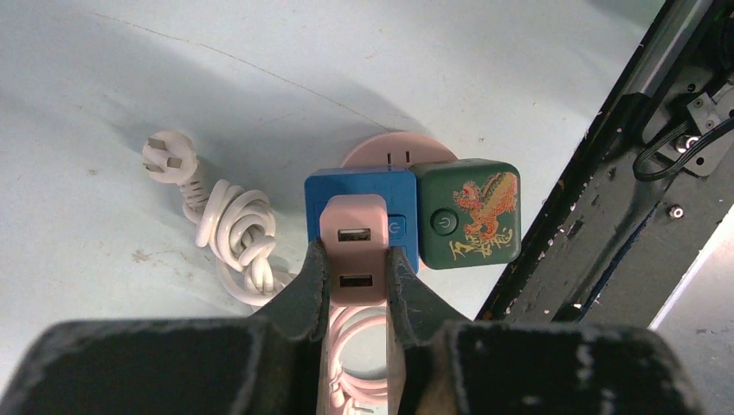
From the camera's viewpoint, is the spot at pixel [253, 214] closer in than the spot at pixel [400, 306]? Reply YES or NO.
NO
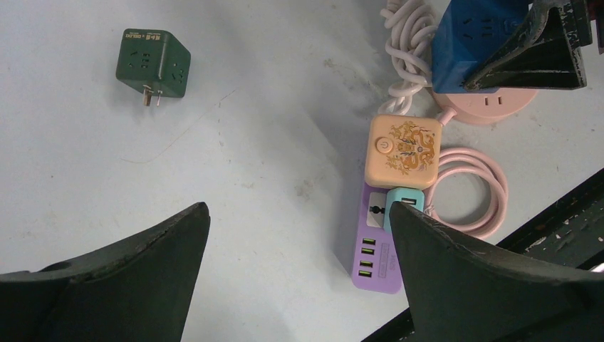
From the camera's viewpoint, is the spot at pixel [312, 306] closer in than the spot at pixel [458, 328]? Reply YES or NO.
NO
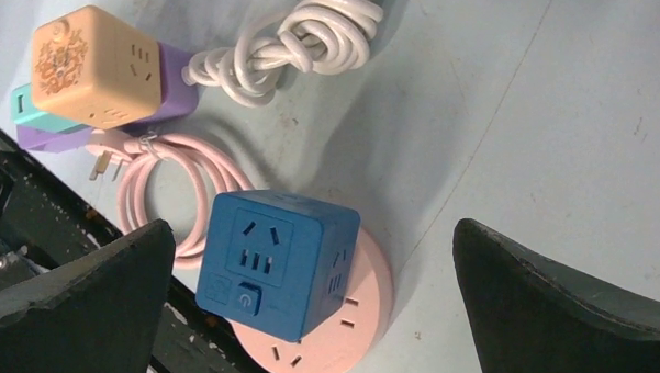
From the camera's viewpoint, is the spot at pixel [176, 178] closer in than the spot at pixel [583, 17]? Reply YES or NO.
NO
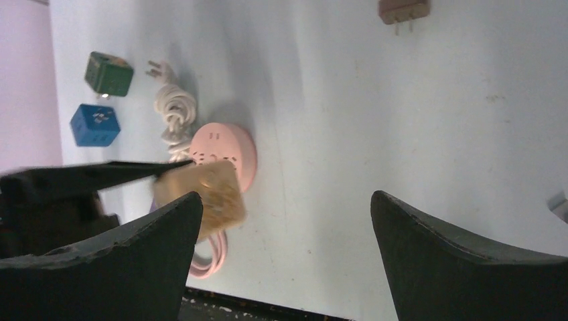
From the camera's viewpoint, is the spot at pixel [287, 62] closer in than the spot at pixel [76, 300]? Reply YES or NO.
NO
